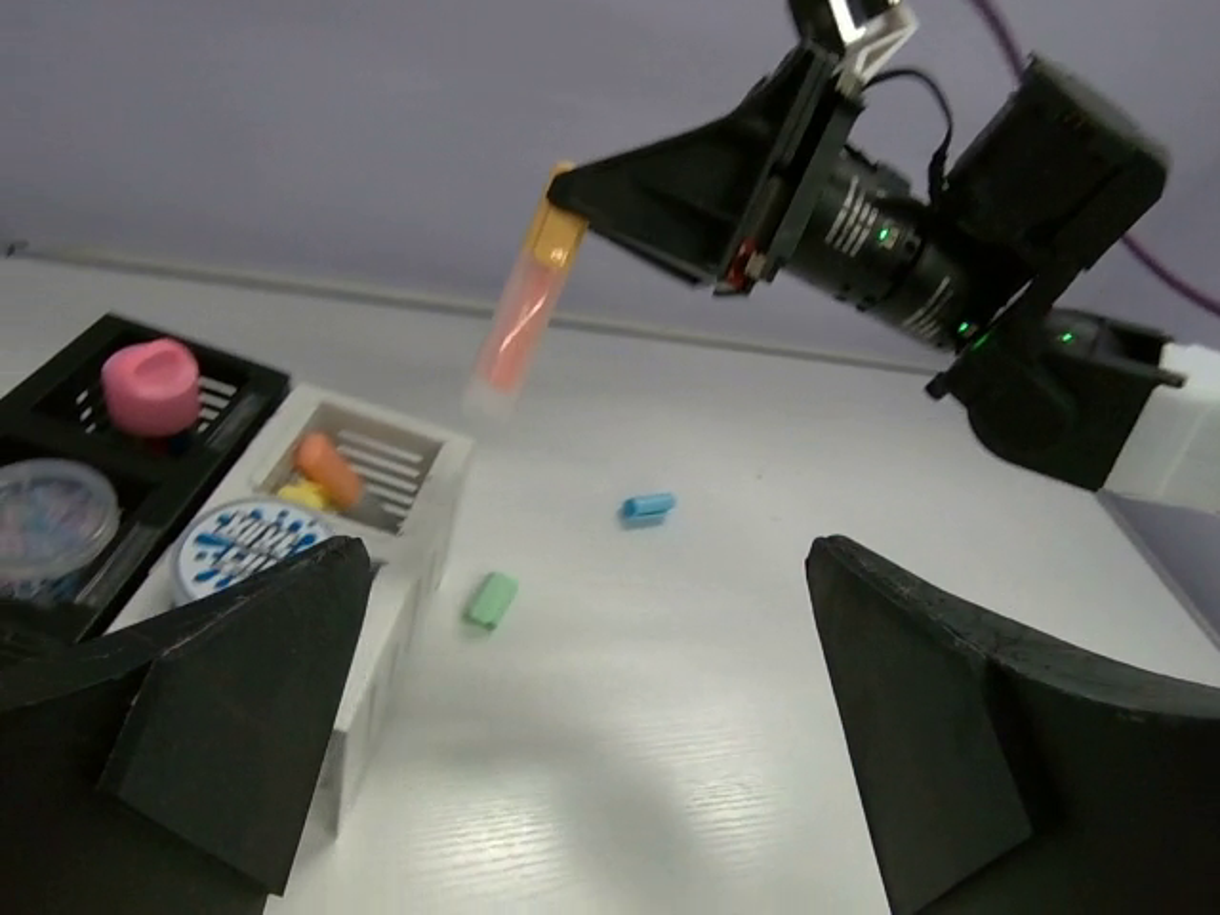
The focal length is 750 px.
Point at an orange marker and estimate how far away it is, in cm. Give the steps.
Position in the image: (557, 233)
Edge pixels: (501, 298), (549, 318)
Size in the image = sqrt((549 - 501)**2 + (318 - 298)**2) = 52 px
Real size ~ 2.2 cm
Distance = focal length * real size / size in the image = 750 * 2.2 / 52 = 31.7 cm
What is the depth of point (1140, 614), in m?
0.73
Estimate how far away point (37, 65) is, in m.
0.55
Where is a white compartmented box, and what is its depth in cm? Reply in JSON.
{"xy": [412, 466], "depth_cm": 44.0}
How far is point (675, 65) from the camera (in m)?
0.64
